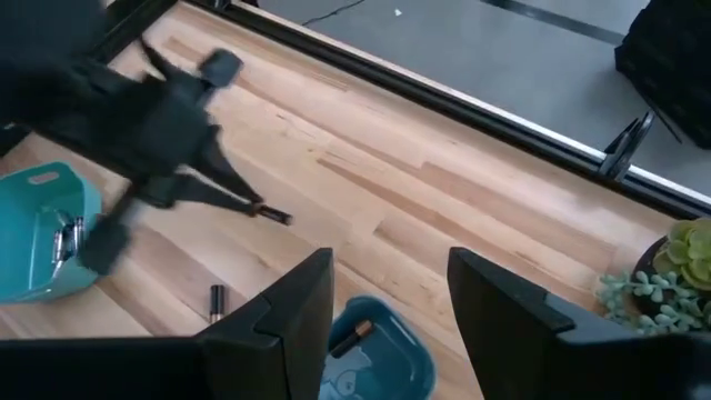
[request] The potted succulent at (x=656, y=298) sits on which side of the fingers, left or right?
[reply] Right, I think.
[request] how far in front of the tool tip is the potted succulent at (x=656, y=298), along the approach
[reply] 159 millimetres or so.
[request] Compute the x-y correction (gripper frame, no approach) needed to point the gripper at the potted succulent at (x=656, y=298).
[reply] It's 238 millimetres to the right and 128 millimetres down in the gripper's frame.
